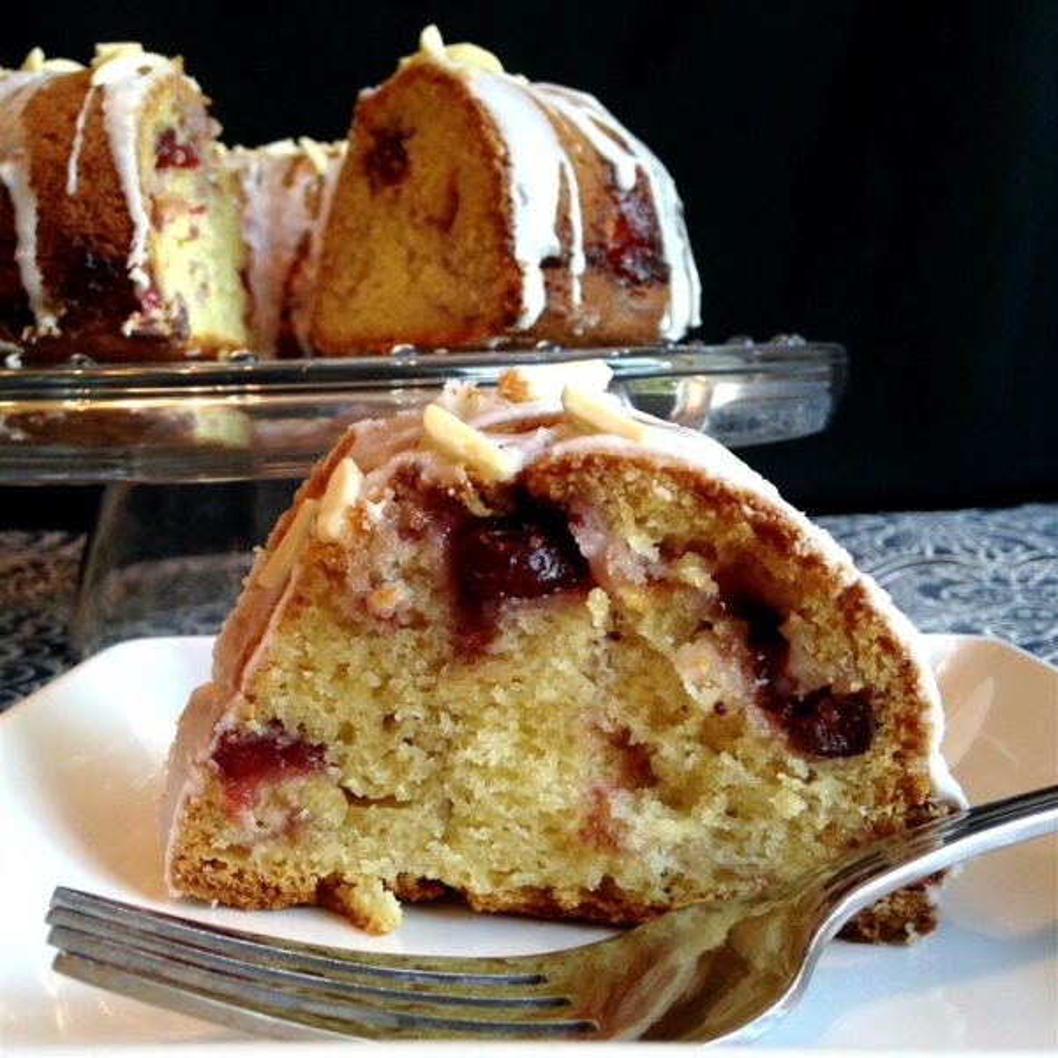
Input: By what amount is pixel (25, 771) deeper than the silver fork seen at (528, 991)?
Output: approximately 3.3 cm
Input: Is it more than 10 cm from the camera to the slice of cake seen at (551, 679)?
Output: yes
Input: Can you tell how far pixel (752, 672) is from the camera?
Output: approximately 20.6 cm
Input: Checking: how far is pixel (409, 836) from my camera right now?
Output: approximately 21.4 cm
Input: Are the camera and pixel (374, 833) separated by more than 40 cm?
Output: no
